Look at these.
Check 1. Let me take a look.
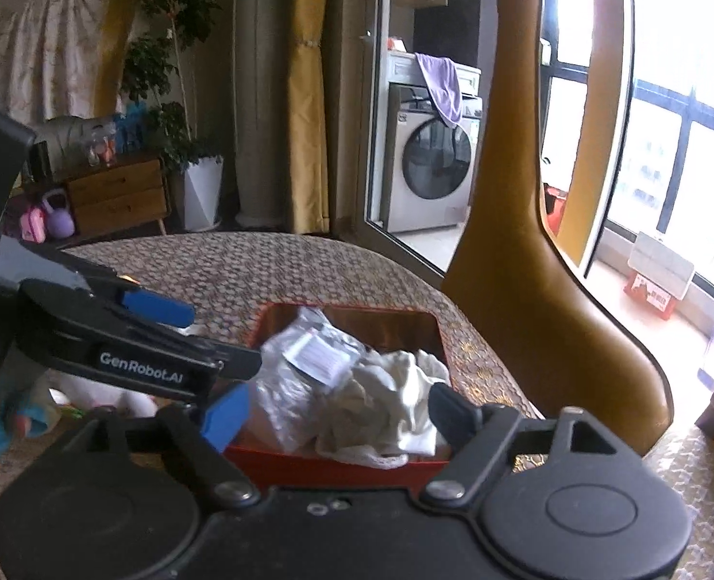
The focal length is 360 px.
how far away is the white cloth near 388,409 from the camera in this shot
roughly 22.1 cm
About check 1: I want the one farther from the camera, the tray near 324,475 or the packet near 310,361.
the packet
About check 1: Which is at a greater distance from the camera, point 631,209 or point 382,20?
point 631,209
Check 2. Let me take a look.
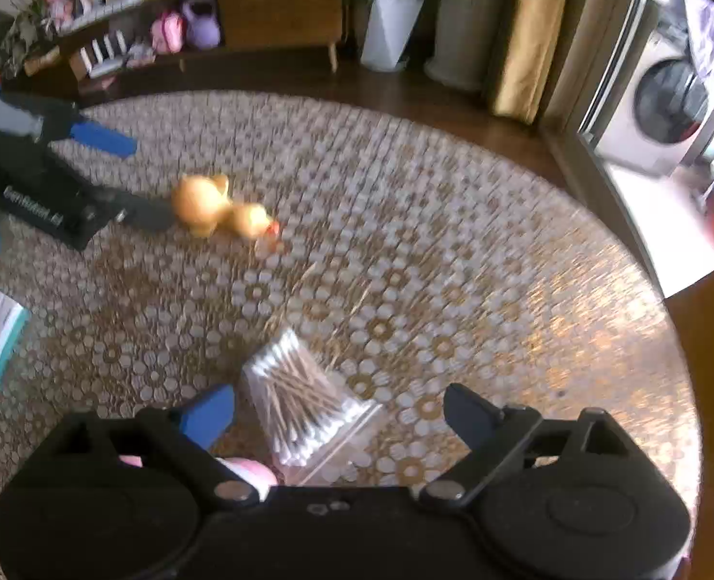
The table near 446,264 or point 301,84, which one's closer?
the table near 446,264
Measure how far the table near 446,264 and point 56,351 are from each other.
roughly 33.9 cm
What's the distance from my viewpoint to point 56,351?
roughly 22.2 cm
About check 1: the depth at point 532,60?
roughly 53.2 cm
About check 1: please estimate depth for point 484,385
roughly 35.5 cm
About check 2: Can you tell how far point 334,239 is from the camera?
roughly 28.7 cm
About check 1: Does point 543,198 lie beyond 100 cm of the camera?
no
